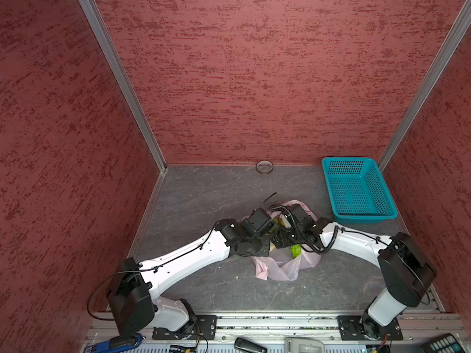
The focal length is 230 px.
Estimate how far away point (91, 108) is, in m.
0.752
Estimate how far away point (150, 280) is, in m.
0.421
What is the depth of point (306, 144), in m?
1.157
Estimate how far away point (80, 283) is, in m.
0.705
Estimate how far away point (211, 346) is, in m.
0.722
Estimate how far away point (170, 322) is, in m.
0.592
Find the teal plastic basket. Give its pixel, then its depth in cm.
(359, 192), 113.0 cm
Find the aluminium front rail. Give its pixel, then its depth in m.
(250, 327), 0.765 m
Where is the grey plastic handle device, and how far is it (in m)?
(312, 350), 0.694 m
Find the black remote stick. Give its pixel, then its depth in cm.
(241, 344), 68.9 cm
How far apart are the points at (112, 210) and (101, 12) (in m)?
0.669
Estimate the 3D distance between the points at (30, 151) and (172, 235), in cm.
54.2
